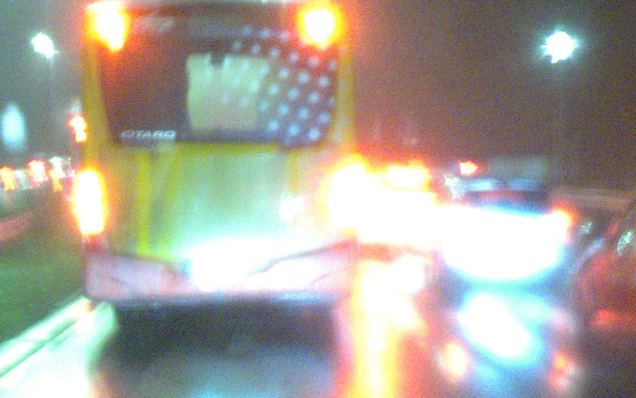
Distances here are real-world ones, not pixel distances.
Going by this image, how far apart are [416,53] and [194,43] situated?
54685 millimetres

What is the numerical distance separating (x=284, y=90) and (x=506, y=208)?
23.0 ft

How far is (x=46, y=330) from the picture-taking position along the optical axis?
1692cm

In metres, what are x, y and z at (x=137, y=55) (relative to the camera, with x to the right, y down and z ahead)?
(-1.61, -1.27, 15.00)

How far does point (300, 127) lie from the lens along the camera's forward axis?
1505 centimetres

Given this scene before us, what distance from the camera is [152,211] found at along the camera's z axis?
590 inches

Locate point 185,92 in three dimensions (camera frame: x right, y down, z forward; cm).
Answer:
(-118, -94, 1499)

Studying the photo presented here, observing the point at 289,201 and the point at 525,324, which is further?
the point at 525,324

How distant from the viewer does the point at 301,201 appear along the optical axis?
592 inches

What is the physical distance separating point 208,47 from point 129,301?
7.79 feet

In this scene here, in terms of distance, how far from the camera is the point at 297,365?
15.2 metres

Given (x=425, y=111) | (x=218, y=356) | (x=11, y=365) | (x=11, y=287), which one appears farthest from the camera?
(x=425, y=111)

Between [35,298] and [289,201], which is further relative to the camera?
[35,298]

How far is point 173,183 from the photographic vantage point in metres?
15.0

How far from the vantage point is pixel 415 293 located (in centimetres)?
2925

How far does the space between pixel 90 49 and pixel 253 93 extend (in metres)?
1.49

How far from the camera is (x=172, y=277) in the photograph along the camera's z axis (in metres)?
15.0

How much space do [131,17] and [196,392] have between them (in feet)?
11.0

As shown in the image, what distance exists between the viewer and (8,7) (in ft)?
86.8

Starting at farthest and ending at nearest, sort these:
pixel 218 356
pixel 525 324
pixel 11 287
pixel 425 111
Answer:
1. pixel 425 111
2. pixel 525 324
3. pixel 11 287
4. pixel 218 356

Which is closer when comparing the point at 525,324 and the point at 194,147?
the point at 194,147

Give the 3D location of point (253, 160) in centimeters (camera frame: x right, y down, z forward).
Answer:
(-57, -34, 1502)

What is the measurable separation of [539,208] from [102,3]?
27.0ft
